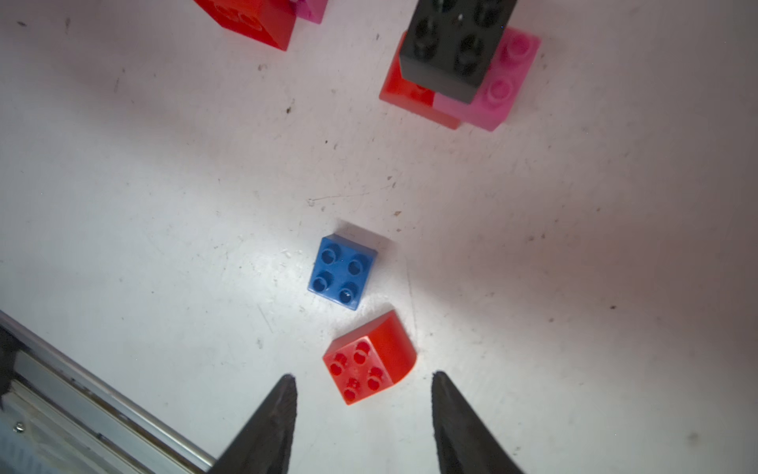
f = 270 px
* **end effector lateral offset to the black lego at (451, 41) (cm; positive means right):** 3
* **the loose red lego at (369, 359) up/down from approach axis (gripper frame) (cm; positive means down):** 4
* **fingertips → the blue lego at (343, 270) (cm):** 7
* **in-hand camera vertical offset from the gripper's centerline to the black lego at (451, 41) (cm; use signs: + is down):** -10
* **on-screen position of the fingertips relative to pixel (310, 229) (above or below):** below
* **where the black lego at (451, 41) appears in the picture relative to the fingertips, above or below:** above
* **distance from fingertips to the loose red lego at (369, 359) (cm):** 6
